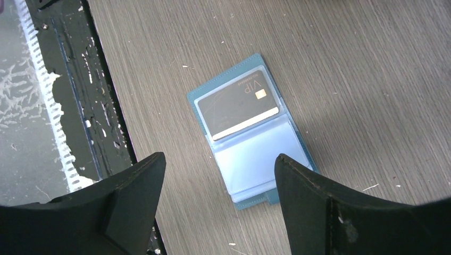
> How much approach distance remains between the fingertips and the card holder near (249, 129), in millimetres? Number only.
88
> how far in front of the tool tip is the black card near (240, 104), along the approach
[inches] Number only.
4.4
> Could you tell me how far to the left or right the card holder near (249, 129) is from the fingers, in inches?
1.3 right
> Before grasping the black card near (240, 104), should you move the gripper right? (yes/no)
yes
